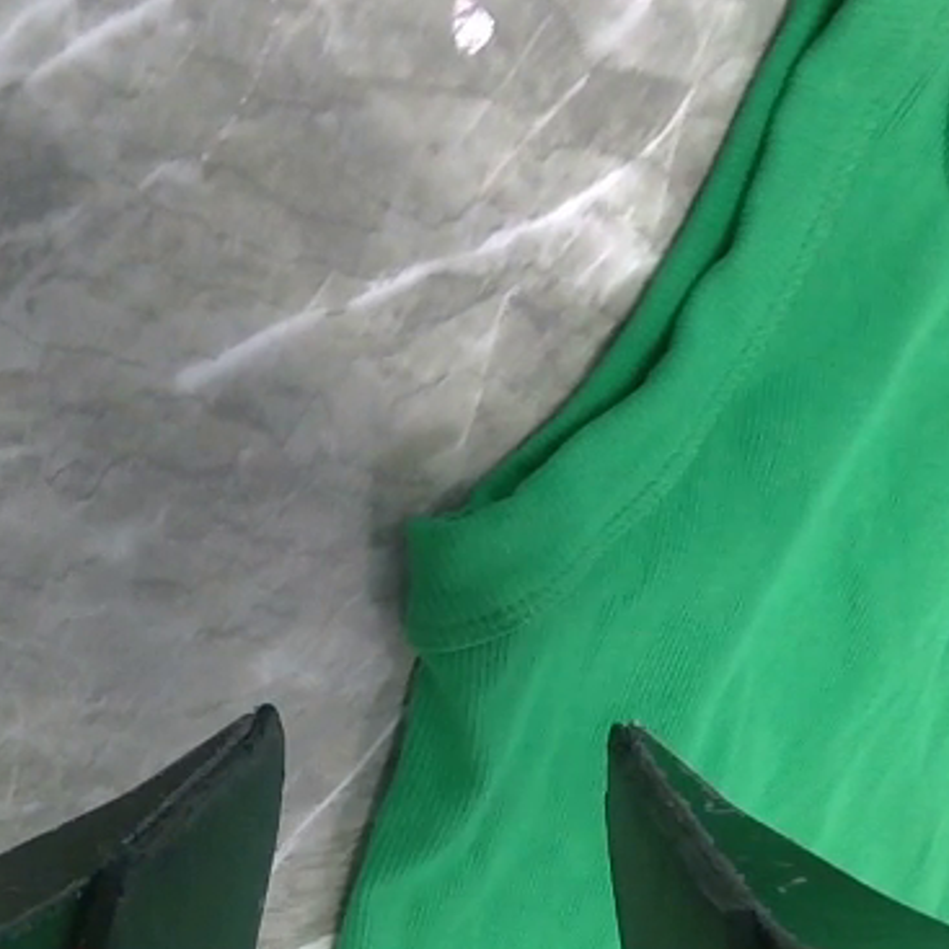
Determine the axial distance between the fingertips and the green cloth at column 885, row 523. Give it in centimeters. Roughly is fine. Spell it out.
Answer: Ten centimetres
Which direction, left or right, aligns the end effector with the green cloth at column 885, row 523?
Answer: Right
